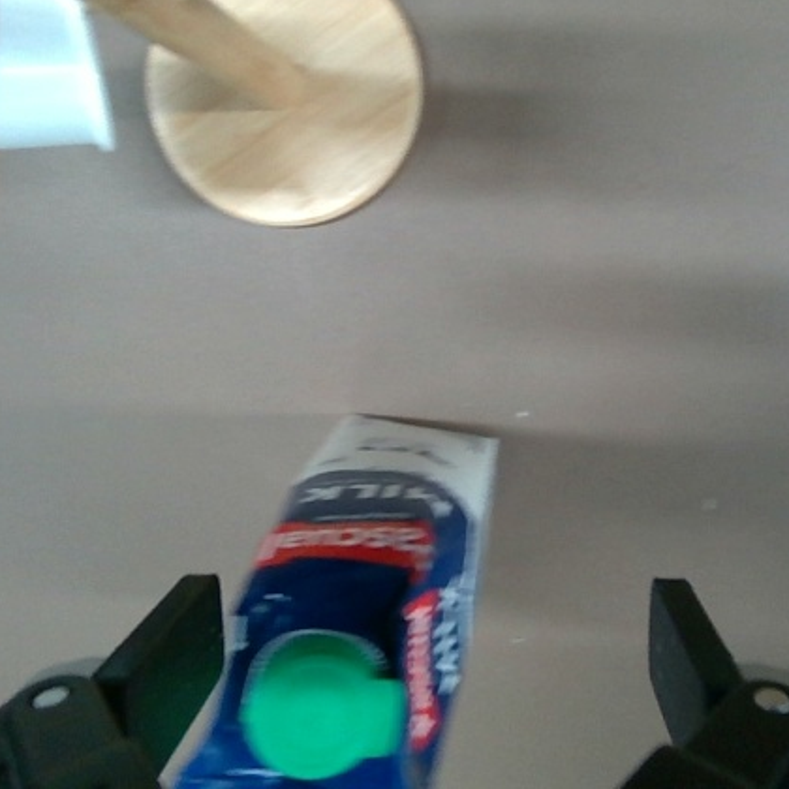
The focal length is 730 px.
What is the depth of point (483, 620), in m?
0.376
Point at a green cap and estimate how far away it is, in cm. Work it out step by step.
Position in the image: (318, 709)
Endpoints: (241, 706), (404, 706)
Size in pixels = 404 - 241 = 163 px
Real size ≈ 3.8 cm
Distance = focal length * real size / size in pixels = 730 * 3.8 / 163 = 17.0 cm
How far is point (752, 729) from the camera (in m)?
0.100
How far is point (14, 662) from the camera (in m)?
0.390
